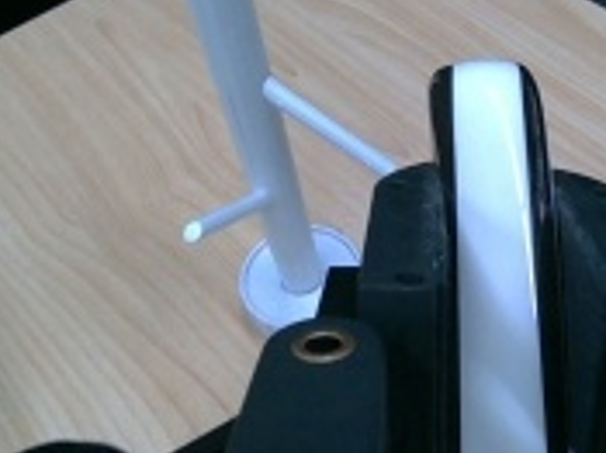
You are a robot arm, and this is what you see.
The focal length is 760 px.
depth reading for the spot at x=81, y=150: 46.1 cm
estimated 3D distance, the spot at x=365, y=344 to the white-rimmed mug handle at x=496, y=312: 2.3 cm
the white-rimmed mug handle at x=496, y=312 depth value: 8.8 cm
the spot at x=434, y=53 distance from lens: 45.8 cm
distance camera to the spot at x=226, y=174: 43.0 cm
